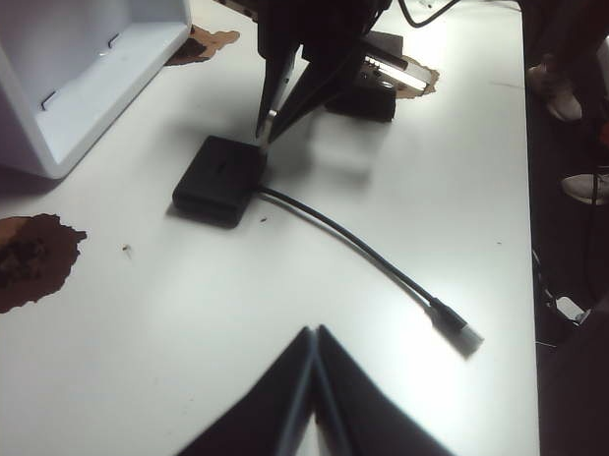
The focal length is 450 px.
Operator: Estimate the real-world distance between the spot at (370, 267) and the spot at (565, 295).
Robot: 1036 mm
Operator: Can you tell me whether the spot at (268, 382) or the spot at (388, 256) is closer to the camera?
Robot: The spot at (268, 382)
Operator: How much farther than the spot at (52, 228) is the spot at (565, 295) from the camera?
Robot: 794 mm
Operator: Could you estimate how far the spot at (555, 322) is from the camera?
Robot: 1080 mm
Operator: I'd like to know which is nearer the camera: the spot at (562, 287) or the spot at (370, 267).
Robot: The spot at (370, 267)
